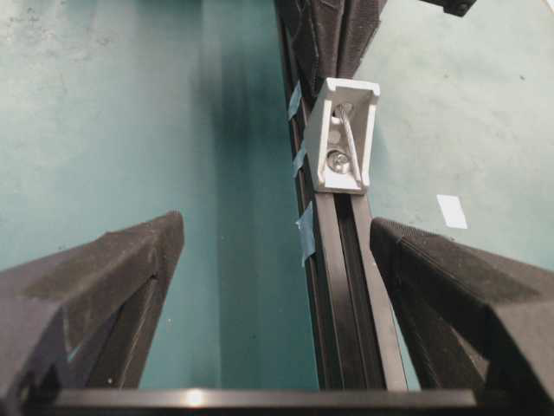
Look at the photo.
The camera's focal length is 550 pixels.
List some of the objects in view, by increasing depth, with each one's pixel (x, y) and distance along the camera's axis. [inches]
- metal screw: [338, 161]; 7.6 in
- white tape piece: [305, 224]; 7.6 in
- white metal bracket: [338, 133]; 7.7 in
- white tape piece: [298, 161]; 8.2 in
- white tape piece: [294, 101]; 8.8 in
- white tape piece: [450, 206]; 9.8 in

